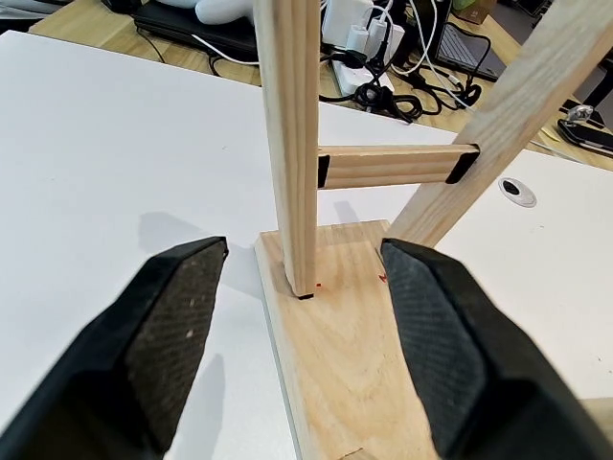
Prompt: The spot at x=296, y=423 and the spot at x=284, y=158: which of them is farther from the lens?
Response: spot at x=296, y=423

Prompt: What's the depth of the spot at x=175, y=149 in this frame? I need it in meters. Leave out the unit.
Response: 0.343

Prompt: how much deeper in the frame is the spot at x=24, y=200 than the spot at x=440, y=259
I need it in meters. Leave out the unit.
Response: 0.188

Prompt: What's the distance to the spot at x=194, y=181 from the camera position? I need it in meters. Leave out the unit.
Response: 0.321

